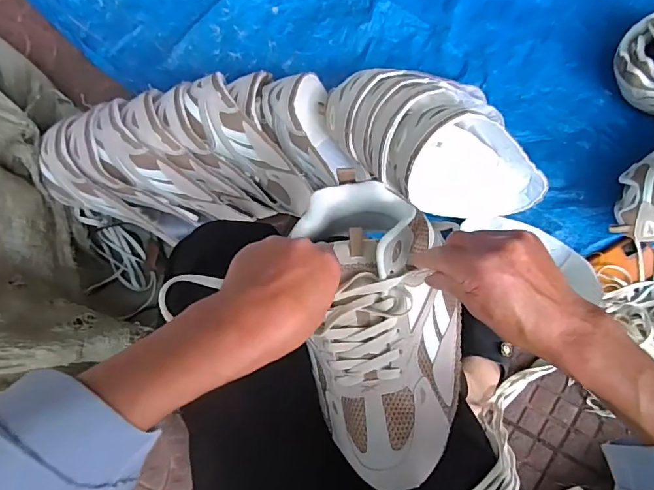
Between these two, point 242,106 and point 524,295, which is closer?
point 524,295

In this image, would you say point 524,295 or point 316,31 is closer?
point 524,295

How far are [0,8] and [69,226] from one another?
40.5 centimetres

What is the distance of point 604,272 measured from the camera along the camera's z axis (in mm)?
684

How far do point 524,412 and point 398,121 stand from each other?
512mm

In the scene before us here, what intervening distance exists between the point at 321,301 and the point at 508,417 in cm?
58.1

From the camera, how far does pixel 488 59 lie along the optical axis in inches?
30.16

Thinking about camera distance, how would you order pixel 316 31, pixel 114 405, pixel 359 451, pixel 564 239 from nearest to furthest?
pixel 114 405 < pixel 359 451 < pixel 564 239 < pixel 316 31

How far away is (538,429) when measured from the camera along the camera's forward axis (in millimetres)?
691

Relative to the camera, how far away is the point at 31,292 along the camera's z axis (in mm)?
608

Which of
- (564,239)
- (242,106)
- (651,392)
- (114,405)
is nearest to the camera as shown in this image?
(114,405)

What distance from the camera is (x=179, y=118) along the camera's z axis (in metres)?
0.63

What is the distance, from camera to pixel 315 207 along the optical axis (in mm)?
389

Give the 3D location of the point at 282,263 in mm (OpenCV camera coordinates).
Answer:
(-25, 12, 274)

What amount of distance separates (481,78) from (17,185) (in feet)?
2.37

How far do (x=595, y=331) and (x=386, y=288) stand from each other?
14.8 cm

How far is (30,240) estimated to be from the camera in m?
0.66

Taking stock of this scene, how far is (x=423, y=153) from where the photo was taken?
2.212 feet

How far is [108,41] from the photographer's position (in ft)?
2.63

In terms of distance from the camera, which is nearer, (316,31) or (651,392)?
(651,392)

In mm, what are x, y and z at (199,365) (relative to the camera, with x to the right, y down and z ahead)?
(-62, 61, 227)

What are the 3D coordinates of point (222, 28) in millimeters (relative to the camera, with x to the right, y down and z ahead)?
(-166, -356, 785)

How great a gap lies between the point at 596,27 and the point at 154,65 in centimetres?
75.8
